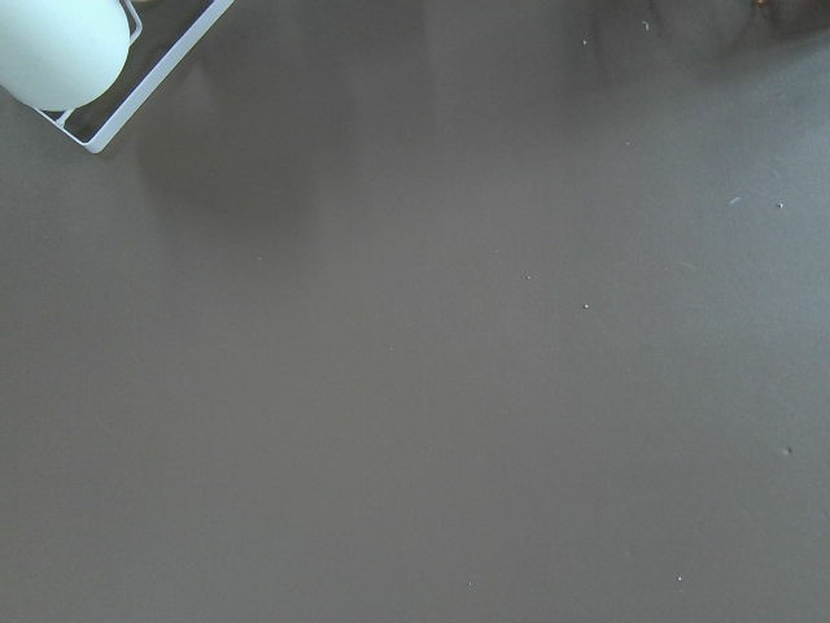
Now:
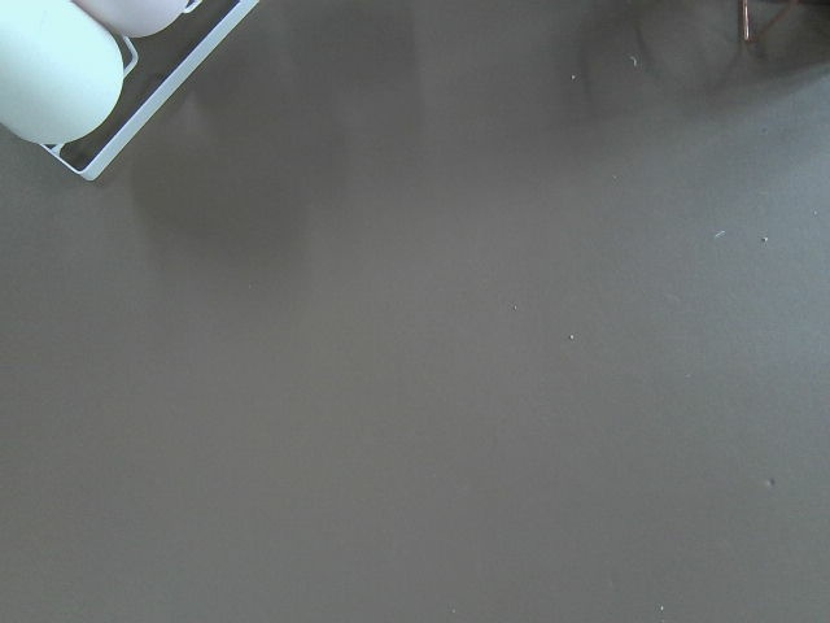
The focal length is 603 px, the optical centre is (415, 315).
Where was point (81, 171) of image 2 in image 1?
[86, 143]
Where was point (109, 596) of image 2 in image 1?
[123, 572]
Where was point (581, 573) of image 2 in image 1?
[598, 542]
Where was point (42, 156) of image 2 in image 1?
[46, 128]
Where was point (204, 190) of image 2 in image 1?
[211, 161]
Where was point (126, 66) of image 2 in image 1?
[132, 33]
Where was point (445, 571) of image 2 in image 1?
[461, 543]
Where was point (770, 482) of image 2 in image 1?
[788, 449]
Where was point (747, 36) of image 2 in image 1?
[760, 1]
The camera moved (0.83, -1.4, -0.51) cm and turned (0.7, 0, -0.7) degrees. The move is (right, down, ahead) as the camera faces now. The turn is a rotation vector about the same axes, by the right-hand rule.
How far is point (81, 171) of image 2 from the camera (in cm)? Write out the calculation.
In image 1: (86, 143)
Lens distortion: small
With the camera's turn undone = (86, 143) rotated by (-0.7, 0, 0.7) degrees = (89, 147)
Shift in y = 147 - 171 = -24 px
Pixels from centre = 147 - 315 = -168 px
Depth = (focal length · move down - pixels from centre · move ahead) / shift = (603 · (-1.4) - (-168) · (-0.51)) / (-24) = (-844.2 - 85.68) / (-24) = -929.88 / (-24) = 38.7 cm
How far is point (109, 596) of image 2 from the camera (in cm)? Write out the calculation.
In image 1: (123, 572)
Lens distortion: small
With the camera's turn undone = (123, 572) rotated by (-0.7, 0, 0.7) degrees = (118, 577)
Shift in y = 577 - 596 = -19 px
Pixels from centre = 577 - 315 = 262 px
Depth = (focal length · move down - pixels from centre · move ahead) / shift = (603 · (-1.4) - 262 · (-0.51)) / (-19) = (-844.2 - (-133.62)) / (-19) = -710.58 / (-19) = 37.4 cm
